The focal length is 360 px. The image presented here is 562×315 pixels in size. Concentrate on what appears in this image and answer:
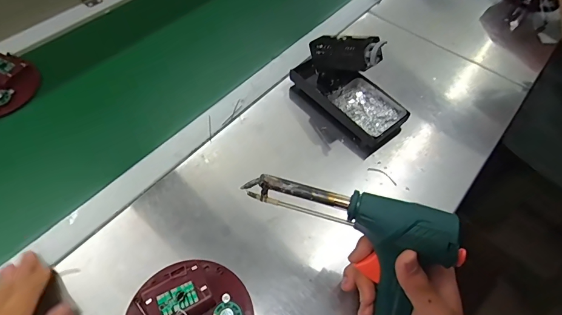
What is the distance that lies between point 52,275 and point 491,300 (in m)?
1.147

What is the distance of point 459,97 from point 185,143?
479 mm

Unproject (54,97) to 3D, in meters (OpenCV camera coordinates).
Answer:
(-0.333, -0.088, 0.529)

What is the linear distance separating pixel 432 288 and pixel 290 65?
380 mm

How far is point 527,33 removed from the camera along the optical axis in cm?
67.0

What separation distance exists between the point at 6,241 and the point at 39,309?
0.790ft

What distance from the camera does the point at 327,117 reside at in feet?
1.687

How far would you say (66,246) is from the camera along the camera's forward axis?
39.2cm

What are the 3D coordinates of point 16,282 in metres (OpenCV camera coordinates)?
(-0.249, 0.118, 0.338)

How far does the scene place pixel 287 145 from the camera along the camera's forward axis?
484 millimetres

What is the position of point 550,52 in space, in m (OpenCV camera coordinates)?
(0.487, -0.190, 0.649)

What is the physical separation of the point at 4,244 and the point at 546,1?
96.0 centimetres

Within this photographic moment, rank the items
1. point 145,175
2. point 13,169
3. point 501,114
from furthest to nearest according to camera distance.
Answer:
point 501,114
point 13,169
point 145,175

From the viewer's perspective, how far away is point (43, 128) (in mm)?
522

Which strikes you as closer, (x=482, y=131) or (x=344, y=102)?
(x=344, y=102)

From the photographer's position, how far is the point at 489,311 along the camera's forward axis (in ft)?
3.524

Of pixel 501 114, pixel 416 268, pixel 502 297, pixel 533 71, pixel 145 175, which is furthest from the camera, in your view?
pixel 502 297

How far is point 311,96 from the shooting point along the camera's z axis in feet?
1.701

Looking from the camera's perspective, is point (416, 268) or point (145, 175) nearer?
point (416, 268)

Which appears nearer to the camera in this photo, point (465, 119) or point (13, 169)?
point (13, 169)

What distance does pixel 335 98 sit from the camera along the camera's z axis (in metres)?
0.514

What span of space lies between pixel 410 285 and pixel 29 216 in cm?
51.3

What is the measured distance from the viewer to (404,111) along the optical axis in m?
0.490
